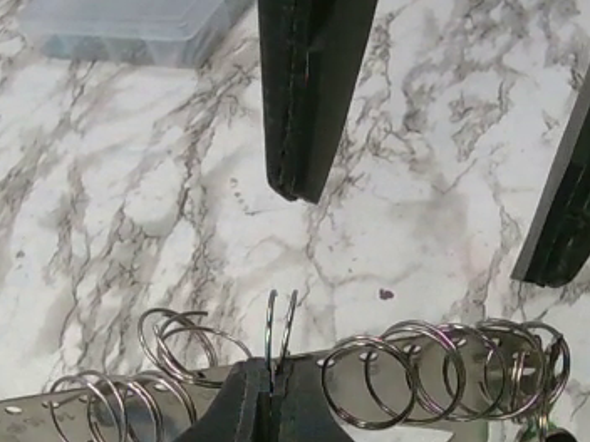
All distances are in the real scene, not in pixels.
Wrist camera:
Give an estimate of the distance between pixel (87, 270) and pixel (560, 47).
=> distance from pixel (87, 270) to pixel (560, 47) is roughly 39.0cm
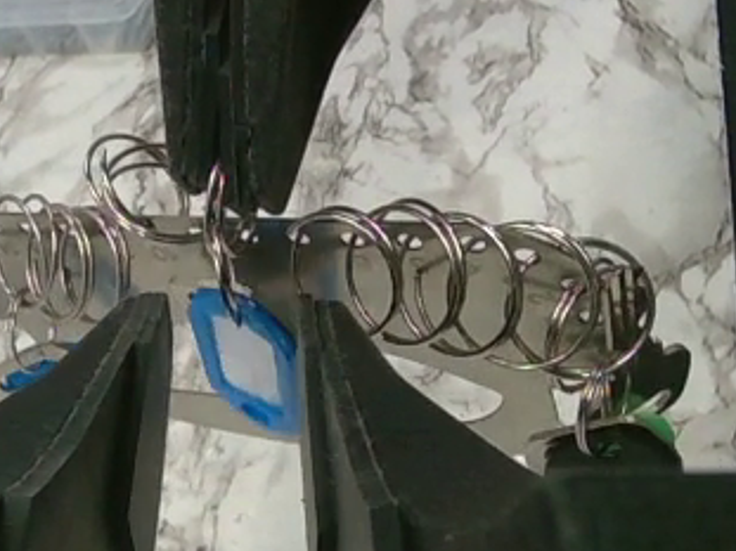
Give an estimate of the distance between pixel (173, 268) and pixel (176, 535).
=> distance from pixel (173, 268) to pixel (176, 535) is roughly 25.7cm
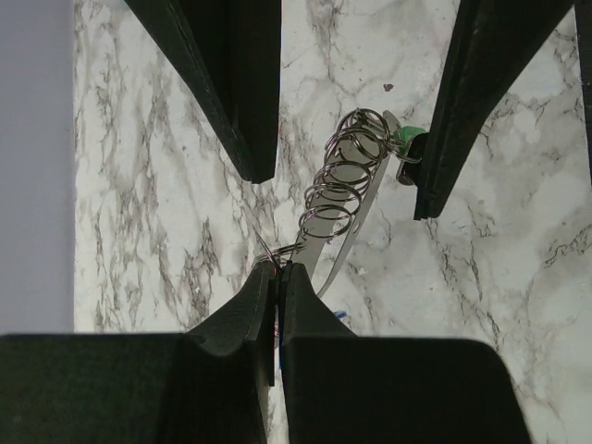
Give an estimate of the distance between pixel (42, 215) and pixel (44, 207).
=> distance from pixel (42, 215) to pixel (44, 207) is roughly 1.5cm
